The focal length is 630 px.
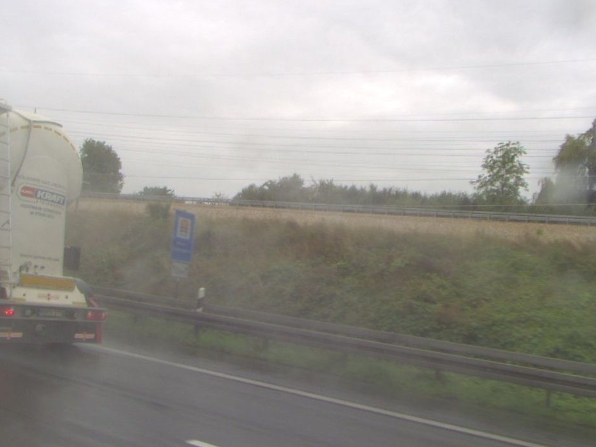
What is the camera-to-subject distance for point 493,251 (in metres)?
19.0

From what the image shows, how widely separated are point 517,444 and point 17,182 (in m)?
7.89

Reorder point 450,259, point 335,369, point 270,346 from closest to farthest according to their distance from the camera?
point 335,369 → point 270,346 → point 450,259

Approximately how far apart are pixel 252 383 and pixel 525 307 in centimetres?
823

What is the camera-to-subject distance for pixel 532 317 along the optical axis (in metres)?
15.0

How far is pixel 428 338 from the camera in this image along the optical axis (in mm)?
14981

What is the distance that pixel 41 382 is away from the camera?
914cm

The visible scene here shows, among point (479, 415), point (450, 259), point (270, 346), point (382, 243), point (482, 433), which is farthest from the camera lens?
point (382, 243)

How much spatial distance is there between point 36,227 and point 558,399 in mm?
9956

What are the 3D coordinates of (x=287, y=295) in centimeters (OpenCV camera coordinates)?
(-30, 199, 1791)

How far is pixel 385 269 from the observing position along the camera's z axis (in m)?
18.3

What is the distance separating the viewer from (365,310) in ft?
54.8

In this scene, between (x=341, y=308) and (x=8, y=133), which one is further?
(x=341, y=308)

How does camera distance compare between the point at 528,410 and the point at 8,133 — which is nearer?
the point at 8,133

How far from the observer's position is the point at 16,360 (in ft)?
29.7

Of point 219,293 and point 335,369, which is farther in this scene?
point 219,293

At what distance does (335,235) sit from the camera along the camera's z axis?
72.7ft

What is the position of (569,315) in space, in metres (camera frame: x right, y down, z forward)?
(6.42, 2.10, 14.97)

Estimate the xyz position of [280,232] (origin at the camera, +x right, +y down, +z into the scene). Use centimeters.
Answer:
(-58, 32, 2173)

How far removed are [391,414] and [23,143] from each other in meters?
6.62

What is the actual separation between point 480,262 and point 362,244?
13.3ft

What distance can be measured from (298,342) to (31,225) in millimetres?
5953

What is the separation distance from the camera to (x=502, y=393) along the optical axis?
11.5 meters
